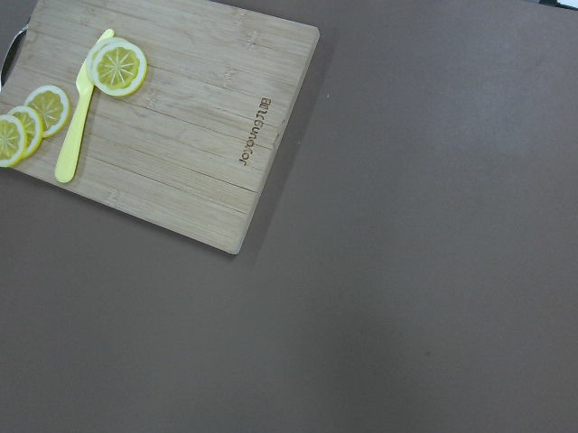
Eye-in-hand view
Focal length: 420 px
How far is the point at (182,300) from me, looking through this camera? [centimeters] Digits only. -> 42.1
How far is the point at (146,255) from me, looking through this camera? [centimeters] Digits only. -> 43.4
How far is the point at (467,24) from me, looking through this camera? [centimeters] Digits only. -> 40.2
